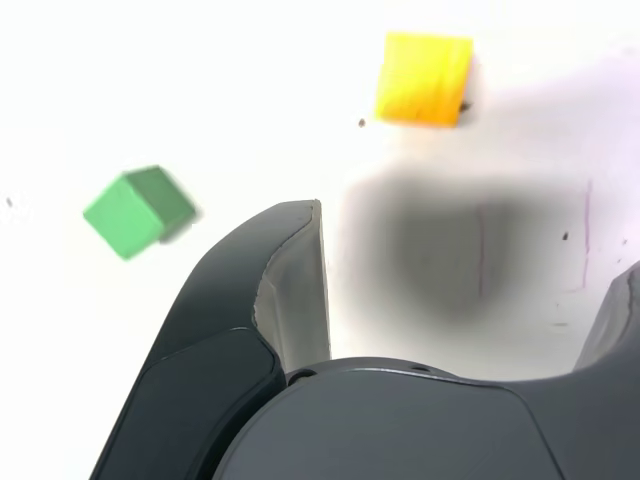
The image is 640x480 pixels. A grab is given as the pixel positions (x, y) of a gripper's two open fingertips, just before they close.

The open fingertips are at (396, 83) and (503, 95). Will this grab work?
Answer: No

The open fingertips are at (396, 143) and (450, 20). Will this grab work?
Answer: Yes

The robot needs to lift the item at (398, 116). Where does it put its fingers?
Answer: [[358, 76], [476, 91]]

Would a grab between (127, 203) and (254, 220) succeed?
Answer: No

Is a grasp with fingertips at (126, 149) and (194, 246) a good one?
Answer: Yes

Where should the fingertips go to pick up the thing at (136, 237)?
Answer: [[127, 150], [175, 258]]

